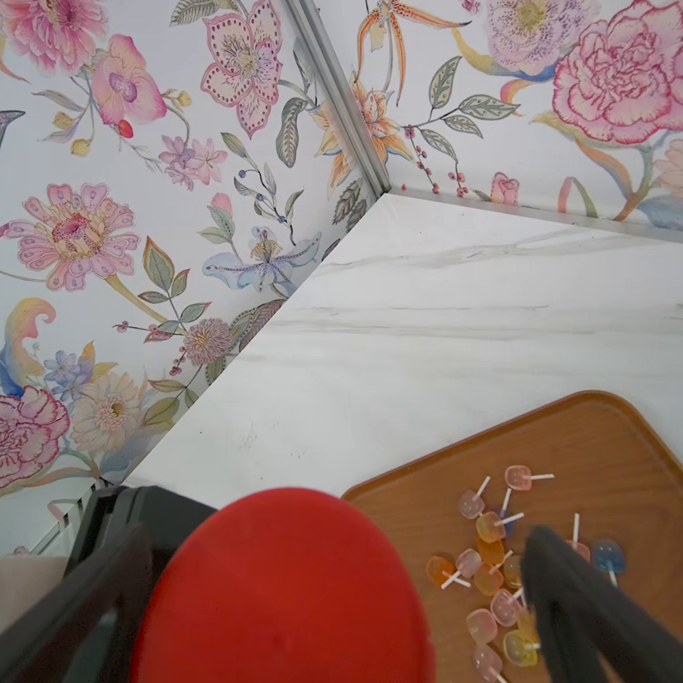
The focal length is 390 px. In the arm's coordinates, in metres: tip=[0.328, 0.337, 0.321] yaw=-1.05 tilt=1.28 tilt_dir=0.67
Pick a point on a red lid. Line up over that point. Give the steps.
Red lid: at (284, 603)
Spot straight below the gripper: (338, 556)
Gap right in the image ≈ -0.006 m
Gap up in the image ≈ -0.011 m
Image right, in the arm's axes = (cos(yaw), sin(yaw)) = (cos(-1.05), sin(-1.05)) = (0.498, -0.867)
Image up, in the arm's axes = (-sin(yaw), cos(yaw)) = (0.867, 0.498)
Move = gap right * image right + gap up * image up = -0.006 * (0.498, -0.867) + (-0.011) * (0.867, 0.498) = (-0.013, 0.000) m
New position = tip + move = (0.328, 0.337) + (-0.013, 0.000) = (0.315, 0.337) m
Distance to move = sqrt((-0.013)^2 + 0.000^2) = 0.013 m
Lined up already (within 0.02 m)? 0.013 < 0.02, so yes
